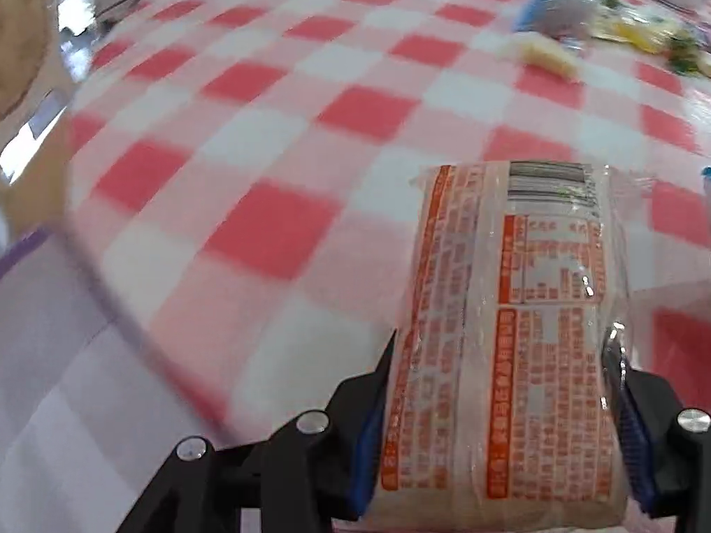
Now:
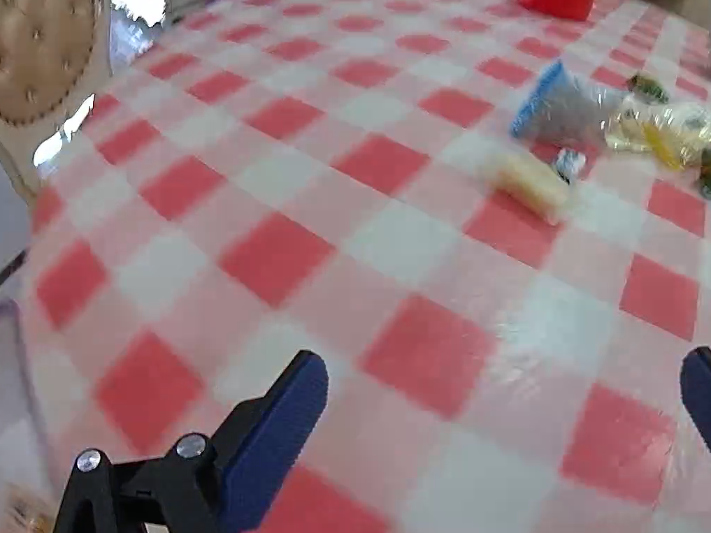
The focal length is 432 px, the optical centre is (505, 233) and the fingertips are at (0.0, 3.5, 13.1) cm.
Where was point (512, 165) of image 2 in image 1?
[536, 44]
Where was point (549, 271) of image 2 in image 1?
[588, 111]
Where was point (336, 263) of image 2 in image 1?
[423, 111]
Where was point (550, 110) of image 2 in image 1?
[552, 6]
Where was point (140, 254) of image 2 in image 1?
[223, 130]
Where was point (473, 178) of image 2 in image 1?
[504, 57]
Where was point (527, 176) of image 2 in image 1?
[551, 50]
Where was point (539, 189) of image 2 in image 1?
[563, 58]
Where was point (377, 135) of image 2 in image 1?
[411, 33]
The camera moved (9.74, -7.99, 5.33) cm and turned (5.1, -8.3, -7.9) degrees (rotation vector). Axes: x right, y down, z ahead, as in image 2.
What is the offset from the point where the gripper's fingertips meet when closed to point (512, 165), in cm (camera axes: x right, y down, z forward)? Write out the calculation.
In image 1: (536, 44)
Lens distortion: small
With the camera's turn undone = (536, 44) rotated by (-5.1, 8.3, 7.9) degrees = (621, 94)
Shift in x = 621 - 512 = 109 px
Pixels from centre = 621 - 505 = 116 px
Depth = (focal length * move right - pixels from centre * move ahead) / shift = (432 * 9.74 - 116 * 5.33) / 109 = (4207.68 - 618.28) / 109 = 3589.4 / 109 = 32.9 cm
Right of the camera = (x - centre x) * depth / focal length = (512 - 505) * 32.9 / 432 = 0.5 cm
Down from the camera = (y - centre y) * depth / focal length = (165 - 233) * 32.9 / 432 = -5.2 cm
Offset = (right, down, depth) - fingertips = (0.5, -5.2, 32.9) - (0.0, 3.5, 13.1) = (0.5, -8.7, 19.8) cm
If I closed now, would that point be between the fingertips? no
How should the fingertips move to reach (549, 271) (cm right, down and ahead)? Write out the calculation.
In image 1: (588, 111)
Lens distortion: small
With the camera's turn undone = (588, 111) rotated by (-5.1, 8.3, 7.9) degrees = (667, 164)
Shift in x = 667 - 549 = 118 px
Pixels from centre = 667 - 505 = 162 px
Depth = (focal length * move right - pixels from centre * move ahead) / shift = (432 * 9.74 - 162 * 5.33) / 118 = (4207.68 - 863.46) / 118 = 3344.22 / 118 = 28.3 cm
Right of the camera = (x - centre x) * depth / focal length = (549 - 505) * 28.3 / 432 = 2.9 cm
Down from the camera = (y - centre y) * depth / focal length = (271 - 233) * 28.3 / 432 = 2.5 cm
Offset = (right, down, depth) - fingertips = (2.9, 2.5, 28.3) - (0.0, 3.5, 13.1) = (2.9, -1.0, 15.2) cm
If I closed now, would that point be between the fingertips? no
